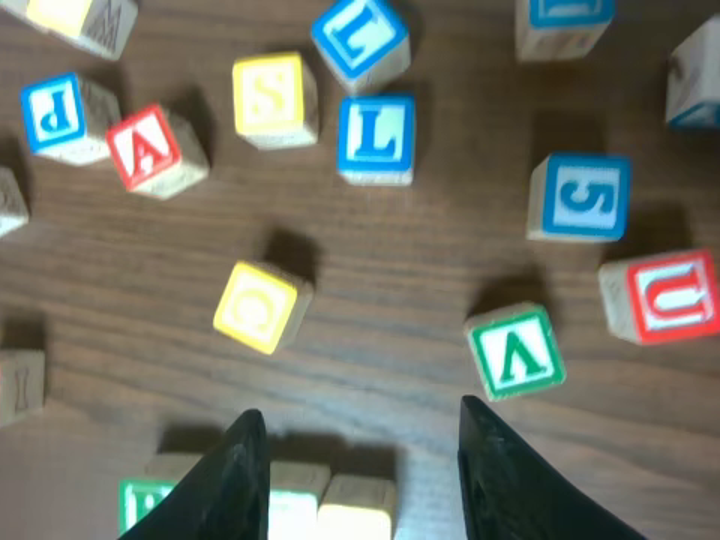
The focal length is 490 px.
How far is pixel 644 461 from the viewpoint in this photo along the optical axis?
0.691ft

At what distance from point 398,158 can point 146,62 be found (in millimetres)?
146

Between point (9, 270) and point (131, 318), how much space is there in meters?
0.076

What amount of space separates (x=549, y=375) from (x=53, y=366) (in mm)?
242

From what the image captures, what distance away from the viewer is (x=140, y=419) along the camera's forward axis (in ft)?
0.799

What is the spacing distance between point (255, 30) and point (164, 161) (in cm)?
8.1

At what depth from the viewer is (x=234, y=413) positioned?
236 millimetres

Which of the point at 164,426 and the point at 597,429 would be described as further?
the point at 164,426

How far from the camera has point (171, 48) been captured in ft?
0.786

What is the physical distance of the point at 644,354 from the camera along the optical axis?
21.0cm

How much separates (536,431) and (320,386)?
0.099m

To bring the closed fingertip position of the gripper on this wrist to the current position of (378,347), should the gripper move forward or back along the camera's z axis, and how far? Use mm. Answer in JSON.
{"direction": "forward", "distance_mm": 131}

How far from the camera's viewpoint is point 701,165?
20.7cm

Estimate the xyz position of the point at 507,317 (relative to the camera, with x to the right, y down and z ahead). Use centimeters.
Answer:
(5.7, 1.8, 19.0)

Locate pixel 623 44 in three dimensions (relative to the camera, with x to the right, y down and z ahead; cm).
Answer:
(11.4, -9.8, 21.1)

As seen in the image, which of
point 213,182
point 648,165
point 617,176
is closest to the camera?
point 617,176

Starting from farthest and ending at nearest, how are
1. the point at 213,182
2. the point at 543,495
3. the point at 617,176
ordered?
the point at 213,182 → the point at 617,176 → the point at 543,495

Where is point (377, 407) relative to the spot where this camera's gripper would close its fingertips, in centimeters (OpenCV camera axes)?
(1.0, 2.9, 13.2)

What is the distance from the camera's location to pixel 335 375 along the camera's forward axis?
0.229 meters

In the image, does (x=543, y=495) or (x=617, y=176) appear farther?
(x=617, y=176)

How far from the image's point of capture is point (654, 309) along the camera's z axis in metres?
0.181

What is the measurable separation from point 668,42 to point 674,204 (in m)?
0.069

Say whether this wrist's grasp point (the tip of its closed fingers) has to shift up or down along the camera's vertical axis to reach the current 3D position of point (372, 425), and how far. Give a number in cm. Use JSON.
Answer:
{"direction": "down", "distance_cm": 3.8}

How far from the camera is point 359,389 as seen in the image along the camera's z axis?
0.228 metres

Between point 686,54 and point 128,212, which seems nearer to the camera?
point 686,54

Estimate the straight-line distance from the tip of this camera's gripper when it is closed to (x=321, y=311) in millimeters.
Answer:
137

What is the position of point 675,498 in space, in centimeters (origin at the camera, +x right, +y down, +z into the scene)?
(13.5, 9.8, 20.9)
